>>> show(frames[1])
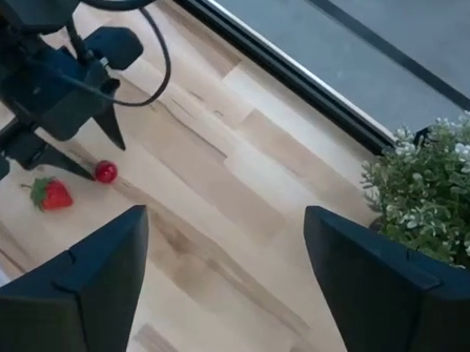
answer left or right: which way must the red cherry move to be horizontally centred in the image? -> right
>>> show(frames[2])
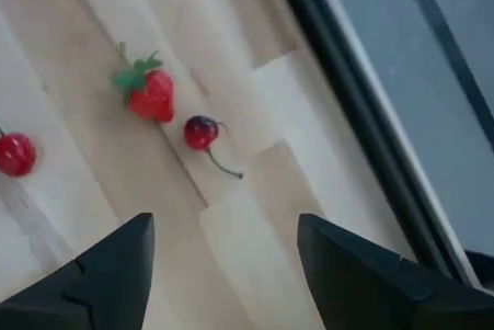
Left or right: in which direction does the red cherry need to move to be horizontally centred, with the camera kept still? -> right
